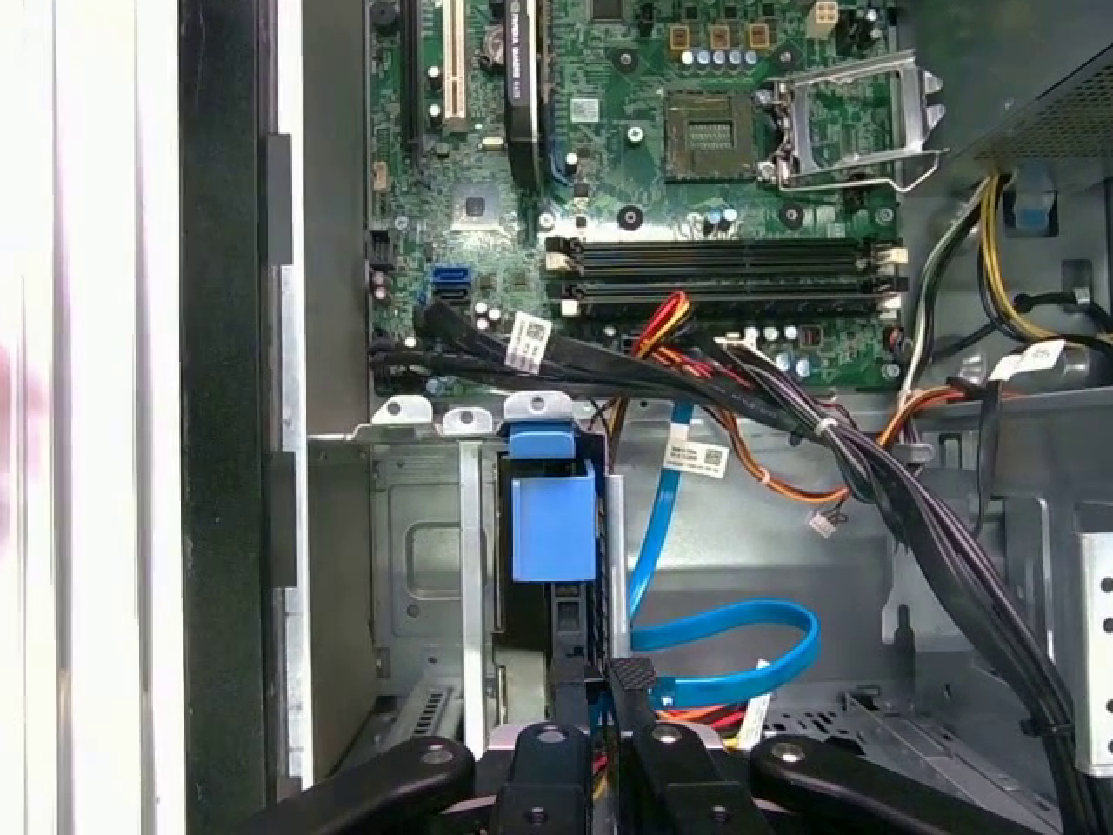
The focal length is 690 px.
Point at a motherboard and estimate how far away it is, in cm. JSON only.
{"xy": [696, 155], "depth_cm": 31.8}
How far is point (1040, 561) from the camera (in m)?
0.230
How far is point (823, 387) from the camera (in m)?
0.316
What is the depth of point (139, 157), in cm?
33.5
